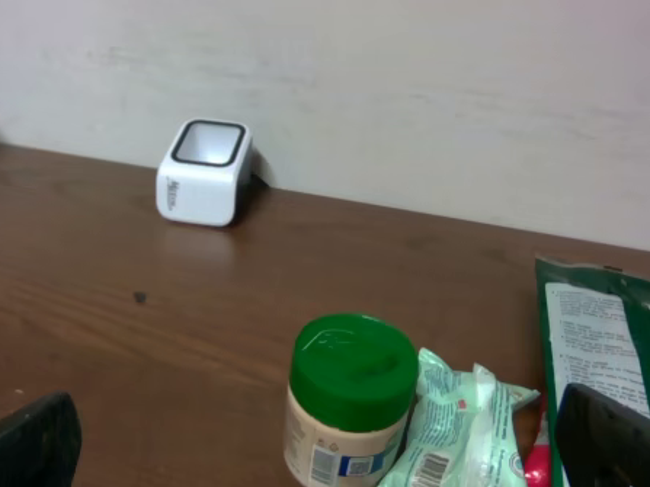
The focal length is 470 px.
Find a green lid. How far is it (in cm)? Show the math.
Pixel: (355, 362)
Opposite edges: (293, 360), (414, 385)
Size in the image = √((414 − 293)² + (385 − 360)²) = 124 px
True size ≈ 6.0 cm
Distance from the camera = focal length × true size / size in the image = 470 × 6.0 / 124 = 22.7 cm
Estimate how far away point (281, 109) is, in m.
0.587
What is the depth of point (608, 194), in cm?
54.4
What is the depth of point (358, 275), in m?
0.463
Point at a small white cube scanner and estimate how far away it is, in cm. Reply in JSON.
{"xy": [204, 172], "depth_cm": 50.3}
